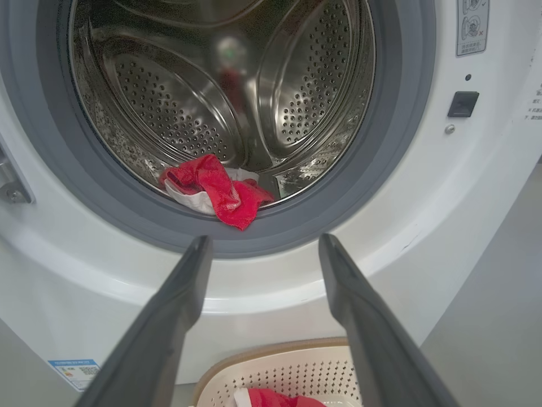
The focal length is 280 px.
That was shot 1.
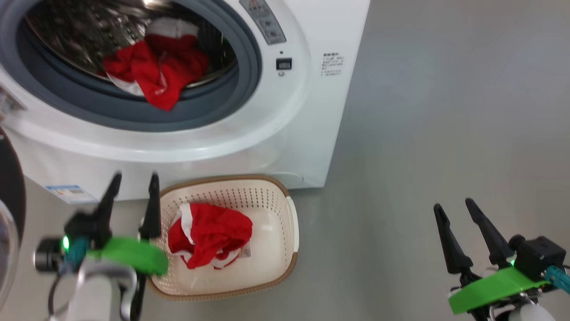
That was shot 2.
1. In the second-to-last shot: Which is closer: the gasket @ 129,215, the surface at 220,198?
The gasket @ 129,215.
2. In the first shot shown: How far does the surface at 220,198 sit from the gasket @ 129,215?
Roughly 0.105 metres.
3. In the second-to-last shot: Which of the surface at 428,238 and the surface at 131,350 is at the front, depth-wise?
The surface at 131,350.
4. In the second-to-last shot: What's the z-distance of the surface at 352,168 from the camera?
Roughly 0.291 metres.
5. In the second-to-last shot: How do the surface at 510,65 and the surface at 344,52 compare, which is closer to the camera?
The surface at 510,65.
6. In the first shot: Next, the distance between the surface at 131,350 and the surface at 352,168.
Roughly 0.268 metres.
